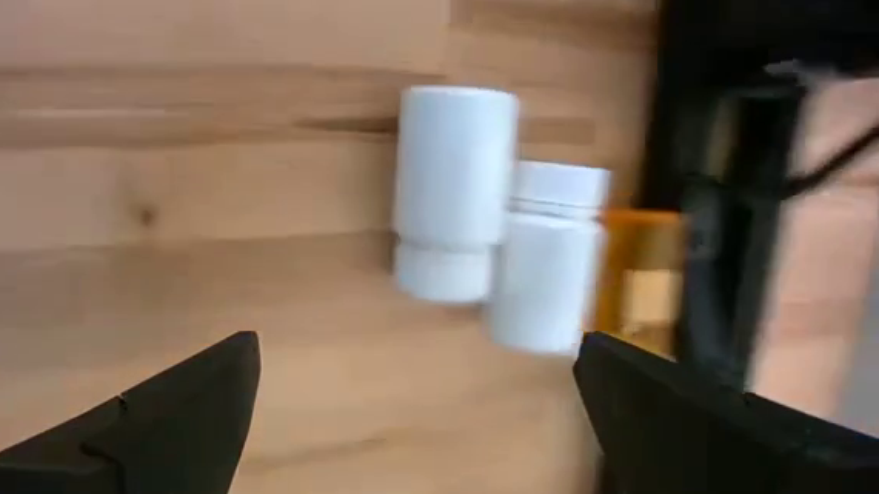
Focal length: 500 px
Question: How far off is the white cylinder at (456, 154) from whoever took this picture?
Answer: 17.8 centimetres

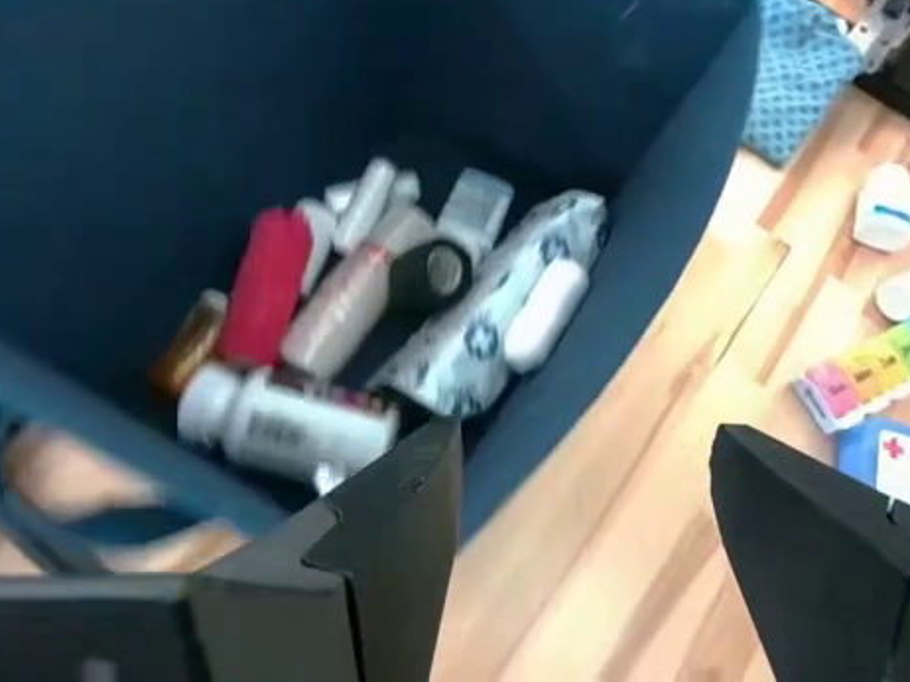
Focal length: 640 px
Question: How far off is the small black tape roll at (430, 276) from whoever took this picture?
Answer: 45.2 centimetres

